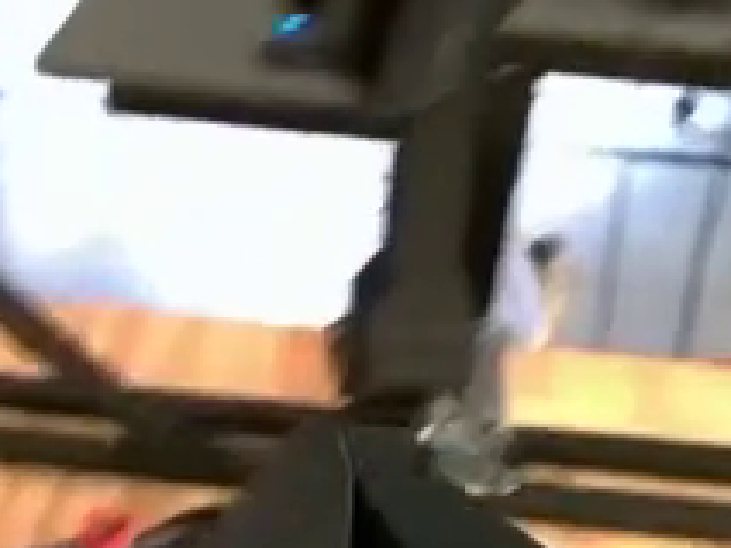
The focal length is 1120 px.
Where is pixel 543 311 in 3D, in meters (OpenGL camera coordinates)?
(0.351, -0.078, -2.314)

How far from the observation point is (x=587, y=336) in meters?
2.272

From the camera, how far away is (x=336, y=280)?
7.563 ft

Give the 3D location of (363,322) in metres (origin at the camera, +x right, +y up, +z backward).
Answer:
(-0.003, -0.029, -0.681)

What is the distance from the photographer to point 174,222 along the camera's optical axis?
245.2cm

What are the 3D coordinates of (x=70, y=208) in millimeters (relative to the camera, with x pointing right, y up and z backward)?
(-672, 148, -2470)

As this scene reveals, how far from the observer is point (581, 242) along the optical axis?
2.565 meters

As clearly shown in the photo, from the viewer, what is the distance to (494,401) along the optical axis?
801 millimetres

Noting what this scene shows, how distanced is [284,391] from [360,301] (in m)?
0.169

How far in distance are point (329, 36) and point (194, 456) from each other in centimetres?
52.4

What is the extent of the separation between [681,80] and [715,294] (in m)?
1.607

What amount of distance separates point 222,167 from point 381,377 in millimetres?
2033

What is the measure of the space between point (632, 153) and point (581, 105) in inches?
11.73

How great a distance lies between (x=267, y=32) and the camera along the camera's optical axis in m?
1.032

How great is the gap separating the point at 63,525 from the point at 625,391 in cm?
42.7

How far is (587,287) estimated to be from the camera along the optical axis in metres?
2.423

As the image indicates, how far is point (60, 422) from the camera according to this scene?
768 millimetres

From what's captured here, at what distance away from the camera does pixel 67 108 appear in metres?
2.866
